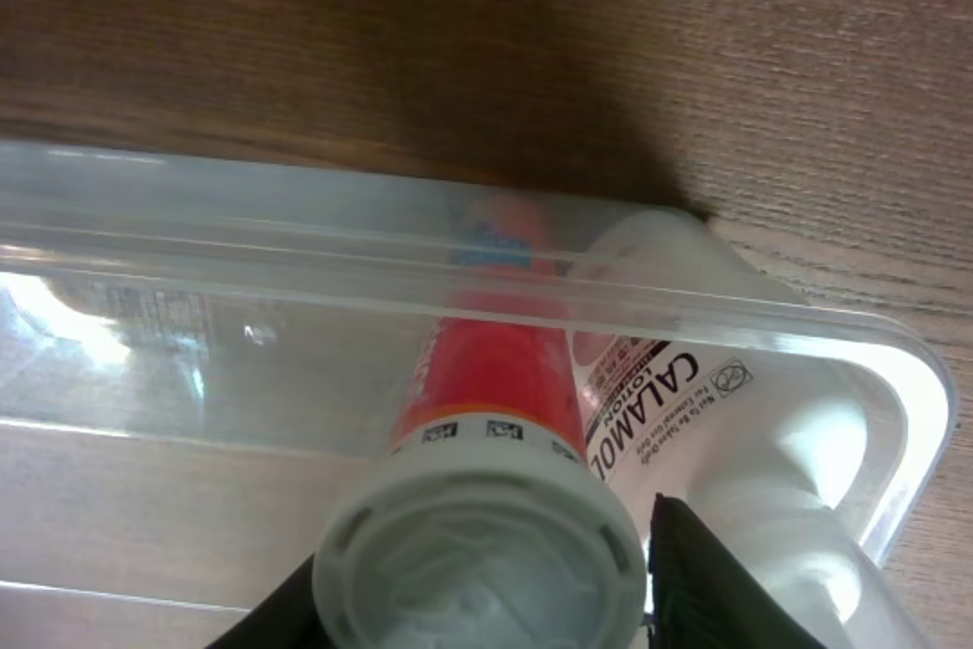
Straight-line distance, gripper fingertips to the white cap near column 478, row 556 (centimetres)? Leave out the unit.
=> 3.7
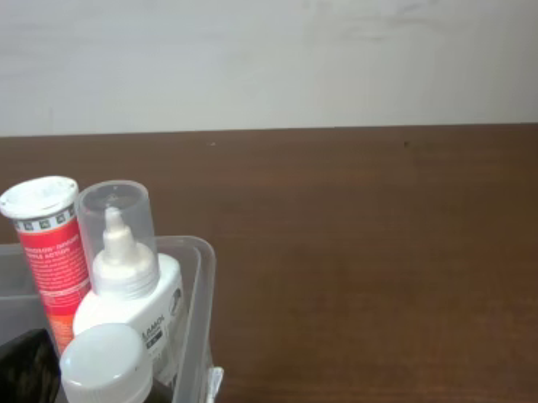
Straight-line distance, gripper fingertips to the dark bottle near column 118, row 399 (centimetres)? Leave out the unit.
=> 9.4
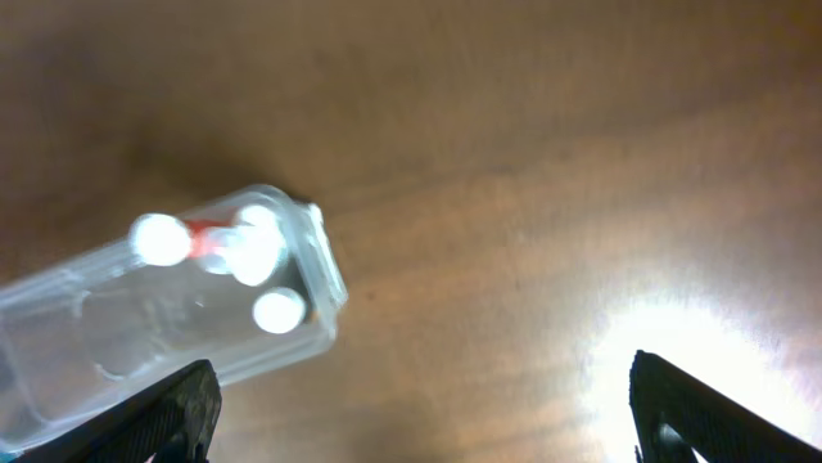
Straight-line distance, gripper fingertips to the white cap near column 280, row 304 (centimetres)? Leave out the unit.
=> 22.2
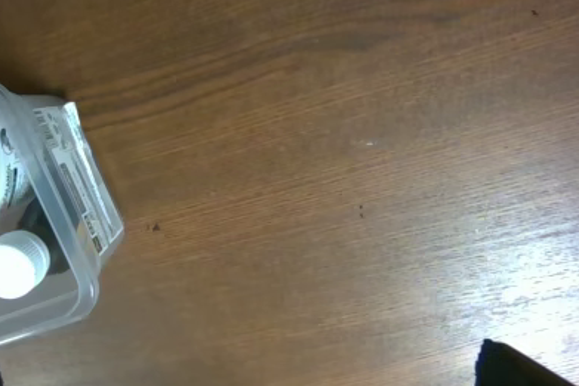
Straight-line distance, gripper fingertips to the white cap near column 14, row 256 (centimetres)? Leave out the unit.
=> 16.6
